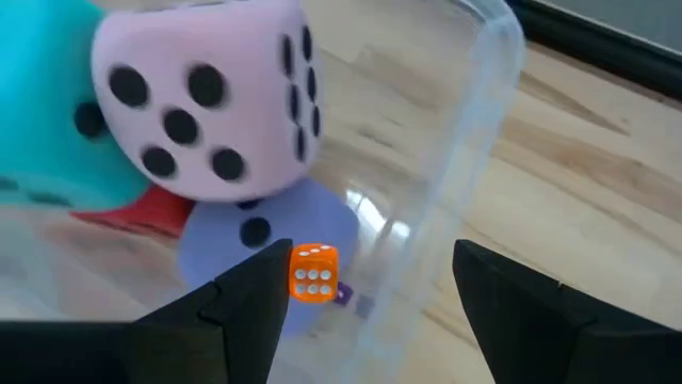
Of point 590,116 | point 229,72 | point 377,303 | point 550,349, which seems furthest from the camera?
point 590,116

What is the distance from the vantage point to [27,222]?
11.13 inches

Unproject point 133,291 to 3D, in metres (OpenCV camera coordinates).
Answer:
(-0.157, 0.075, 0.260)

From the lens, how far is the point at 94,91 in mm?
135

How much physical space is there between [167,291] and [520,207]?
27.1 centimetres

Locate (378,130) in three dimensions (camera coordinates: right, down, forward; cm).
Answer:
(3.1, -5.1, 28.4)

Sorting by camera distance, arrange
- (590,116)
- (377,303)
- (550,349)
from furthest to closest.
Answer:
(590,116)
(377,303)
(550,349)

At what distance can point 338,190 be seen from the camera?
272 mm

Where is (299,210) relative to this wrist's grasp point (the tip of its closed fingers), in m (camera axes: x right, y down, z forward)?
(-0.032, -0.009, 0.074)

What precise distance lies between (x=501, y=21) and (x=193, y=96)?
0.286 metres

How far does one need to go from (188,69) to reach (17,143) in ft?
0.198

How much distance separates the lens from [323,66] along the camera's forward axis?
30.7 cm

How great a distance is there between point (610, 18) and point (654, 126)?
0.103 metres

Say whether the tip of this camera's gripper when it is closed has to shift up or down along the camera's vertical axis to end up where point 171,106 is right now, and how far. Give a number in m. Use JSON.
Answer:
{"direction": "up", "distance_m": 0.051}

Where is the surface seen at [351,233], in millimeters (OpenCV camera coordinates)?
(5, 21, 181)

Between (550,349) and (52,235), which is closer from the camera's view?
(550,349)

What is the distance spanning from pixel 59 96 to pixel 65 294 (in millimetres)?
210

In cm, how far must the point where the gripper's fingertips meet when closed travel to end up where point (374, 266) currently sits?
14.8

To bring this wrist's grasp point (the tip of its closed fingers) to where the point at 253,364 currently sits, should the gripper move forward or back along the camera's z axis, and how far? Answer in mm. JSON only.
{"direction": "back", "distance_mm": 35}

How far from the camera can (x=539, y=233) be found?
0.251 m

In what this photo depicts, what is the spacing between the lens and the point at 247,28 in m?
0.124

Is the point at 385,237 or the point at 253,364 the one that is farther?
the point at 385,237

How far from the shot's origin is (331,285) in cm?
10.3

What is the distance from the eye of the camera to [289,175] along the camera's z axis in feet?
0.517

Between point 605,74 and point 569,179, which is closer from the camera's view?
point 569,179

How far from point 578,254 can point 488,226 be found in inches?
2.49

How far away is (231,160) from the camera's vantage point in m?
0.144
